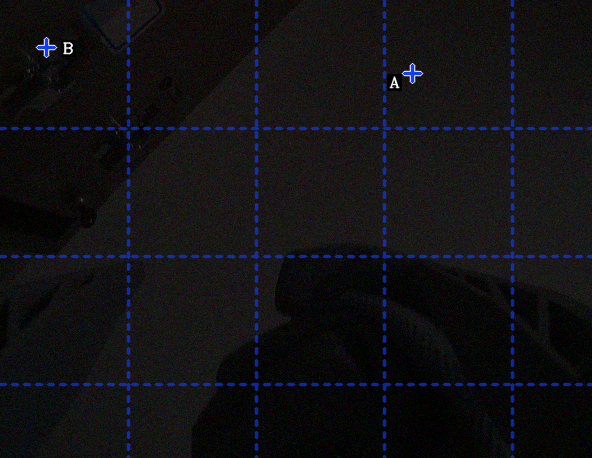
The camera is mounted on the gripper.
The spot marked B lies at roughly 25.1 centimeters from the camera.
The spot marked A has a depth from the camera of 67.3 centimeters.
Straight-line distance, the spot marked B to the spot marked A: 58.4 centimeters.
